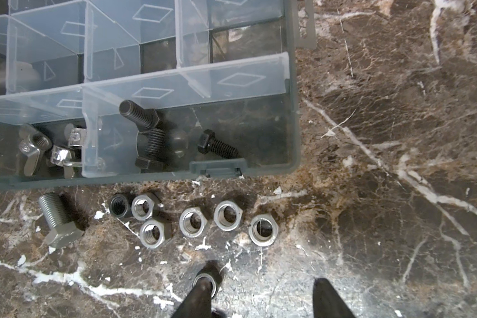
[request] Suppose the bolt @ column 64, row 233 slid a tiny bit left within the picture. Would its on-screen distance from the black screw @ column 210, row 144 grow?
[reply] yes
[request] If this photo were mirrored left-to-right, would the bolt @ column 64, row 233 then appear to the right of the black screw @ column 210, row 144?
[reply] yes
